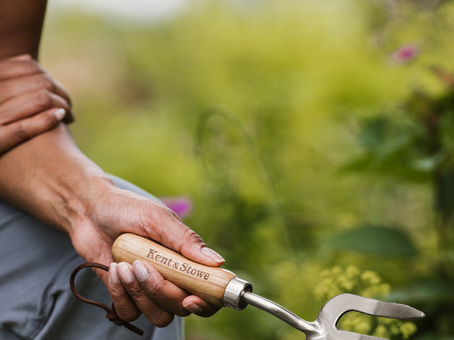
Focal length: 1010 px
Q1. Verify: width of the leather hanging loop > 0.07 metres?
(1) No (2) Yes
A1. 1

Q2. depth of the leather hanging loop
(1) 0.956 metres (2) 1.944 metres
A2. 1

